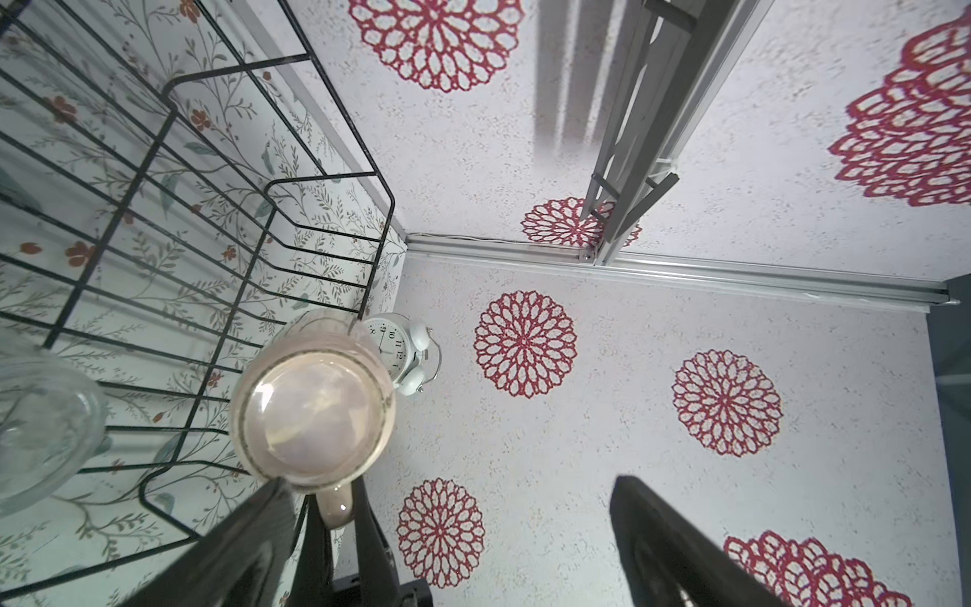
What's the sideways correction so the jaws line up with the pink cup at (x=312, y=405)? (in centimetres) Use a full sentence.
The lateral offset of the pink cup at (x=312, y=405) from the gripper fingertips is 8 cm left.
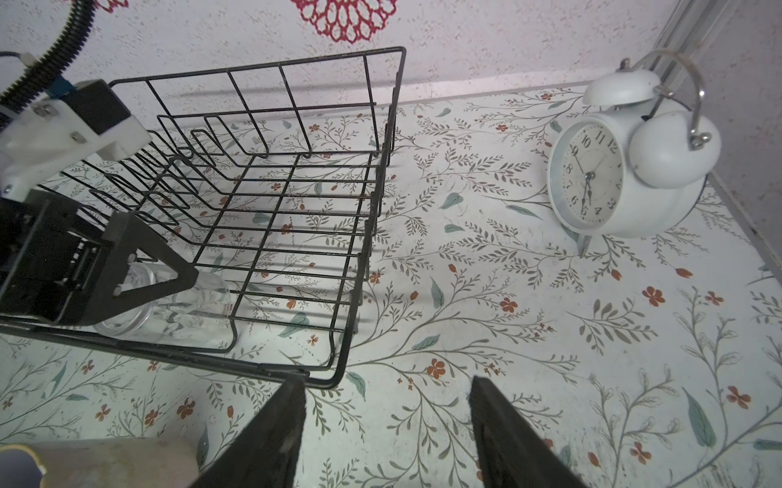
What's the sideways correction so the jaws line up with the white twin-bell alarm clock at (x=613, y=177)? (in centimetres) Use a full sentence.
The lateral offset of the white twin-bell alarm clock at (x=613, y=177) from the gripper fingertips is 19 cm right.
